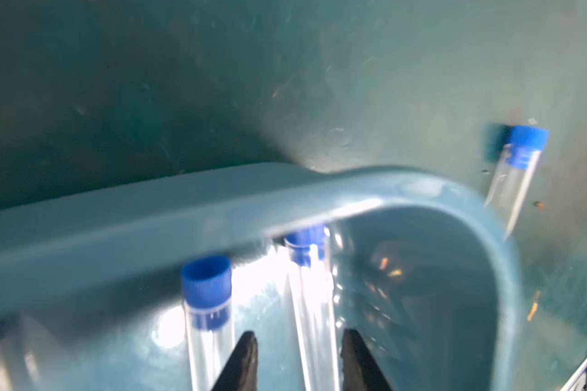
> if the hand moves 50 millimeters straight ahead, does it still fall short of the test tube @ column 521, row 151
Yes
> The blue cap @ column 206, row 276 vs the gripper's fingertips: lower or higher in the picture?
Higher
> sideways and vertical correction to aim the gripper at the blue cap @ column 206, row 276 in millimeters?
Left by 28 millimeters / up by 22 millimeters
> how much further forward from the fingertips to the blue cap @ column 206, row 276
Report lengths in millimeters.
8 millimeters
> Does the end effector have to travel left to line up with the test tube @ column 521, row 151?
No
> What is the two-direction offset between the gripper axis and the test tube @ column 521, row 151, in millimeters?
Right by 117 millimeters / up by 27 millimeters
